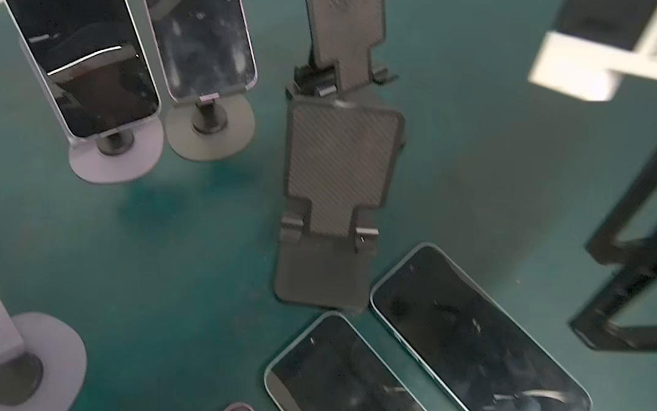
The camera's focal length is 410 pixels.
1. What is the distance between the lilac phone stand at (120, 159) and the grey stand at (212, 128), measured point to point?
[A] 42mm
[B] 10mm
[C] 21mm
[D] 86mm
D
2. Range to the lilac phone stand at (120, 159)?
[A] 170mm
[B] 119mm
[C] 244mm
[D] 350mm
D
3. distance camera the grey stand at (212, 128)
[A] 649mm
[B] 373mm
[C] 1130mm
B
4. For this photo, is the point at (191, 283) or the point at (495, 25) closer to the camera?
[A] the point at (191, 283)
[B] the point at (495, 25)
A
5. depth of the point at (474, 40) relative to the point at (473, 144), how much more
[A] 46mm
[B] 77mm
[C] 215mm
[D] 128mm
B
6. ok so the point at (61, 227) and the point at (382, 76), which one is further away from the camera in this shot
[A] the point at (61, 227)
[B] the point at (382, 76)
B
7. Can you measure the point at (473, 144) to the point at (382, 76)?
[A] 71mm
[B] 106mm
B
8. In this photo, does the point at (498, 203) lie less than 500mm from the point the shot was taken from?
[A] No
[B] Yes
B
